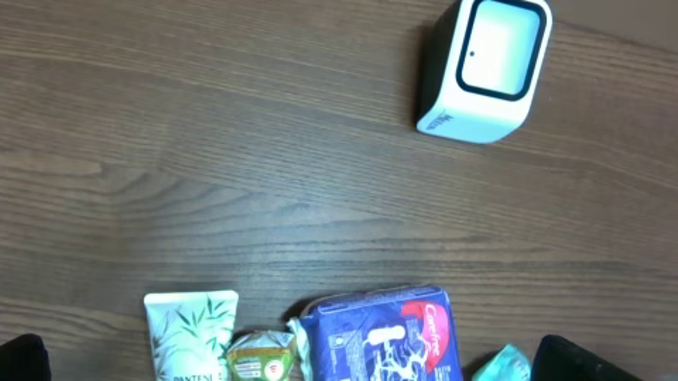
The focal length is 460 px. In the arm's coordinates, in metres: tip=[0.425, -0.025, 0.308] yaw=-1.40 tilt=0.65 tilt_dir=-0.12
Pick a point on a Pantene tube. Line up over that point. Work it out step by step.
Pantene tube: pixel (189, 316)
Going straight down, the gripper lands at: (205, 294)
Gap right in the image ≈ -0.013 m
Gap up in the image ≈ -0.017 m
Image right, in the arm's axes = (cos(yaw), sin(yaw)) = (cos(-1.40), sin(-1.40)) = (0.170, -0.985)
Image up, in the arm's axes = (-sin(yaw), cos(yaw)) = (0.985, 0.170)
Move = gap right × image right + gap up × image up = -0.013 × (0.170, -0.985) + (-0.017) × (0.985, 0.170) = (-0.019, 0.010) m
Goal = tip + move = (0.425, -0.025) + (-0.019, 0.010) = (0.406, -0.015) m
Length of the move = √((-0.019)² + 0.010²) = 0.021 m
Lined up to begin with (within 0.02 m)? 0.021 ≥ 0.02, so no
